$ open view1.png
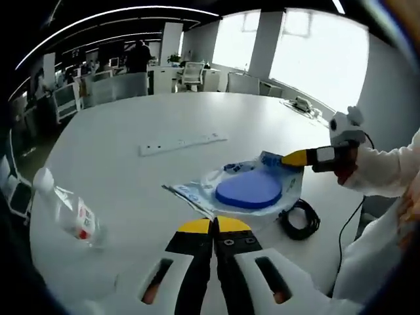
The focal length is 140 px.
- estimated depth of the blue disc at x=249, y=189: 171mm
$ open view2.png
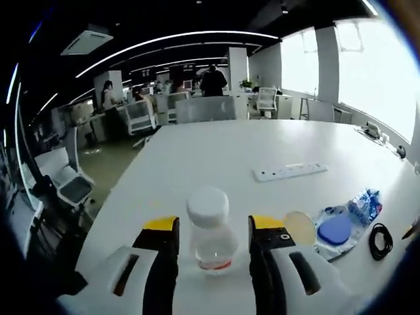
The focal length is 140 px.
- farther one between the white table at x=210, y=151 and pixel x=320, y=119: pixel x=320, y=119
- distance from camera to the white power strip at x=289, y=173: 384mm
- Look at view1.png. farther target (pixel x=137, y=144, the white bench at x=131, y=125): the white bench at x=131, y=125
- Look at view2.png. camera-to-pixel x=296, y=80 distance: 2940mm
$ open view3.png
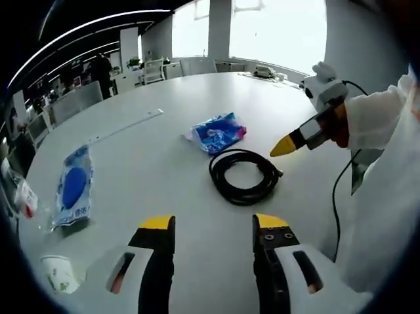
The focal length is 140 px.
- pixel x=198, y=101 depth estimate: 500mm
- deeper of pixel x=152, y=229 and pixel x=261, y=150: pixel x=261, y=150
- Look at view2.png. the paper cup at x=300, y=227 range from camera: 161mm
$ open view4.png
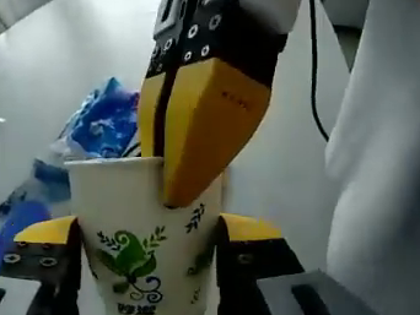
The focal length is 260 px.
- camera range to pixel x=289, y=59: 405mm
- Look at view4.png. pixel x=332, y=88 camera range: 350mm
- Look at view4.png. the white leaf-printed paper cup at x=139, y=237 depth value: 86mm
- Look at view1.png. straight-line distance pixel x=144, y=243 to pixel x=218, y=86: 3946mm
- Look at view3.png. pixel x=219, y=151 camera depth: 277mm
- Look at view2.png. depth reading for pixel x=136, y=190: 351mm
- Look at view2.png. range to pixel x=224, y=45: 4174mm
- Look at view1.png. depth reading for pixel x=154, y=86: 2470mm
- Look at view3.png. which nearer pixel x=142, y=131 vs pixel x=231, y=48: pixel x=142, y=131
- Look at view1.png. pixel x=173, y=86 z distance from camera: 2966mm
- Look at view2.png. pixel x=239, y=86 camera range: 3288mm
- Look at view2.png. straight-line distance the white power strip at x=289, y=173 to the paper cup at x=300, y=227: 252mm
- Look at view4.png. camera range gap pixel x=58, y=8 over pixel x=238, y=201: 525mm
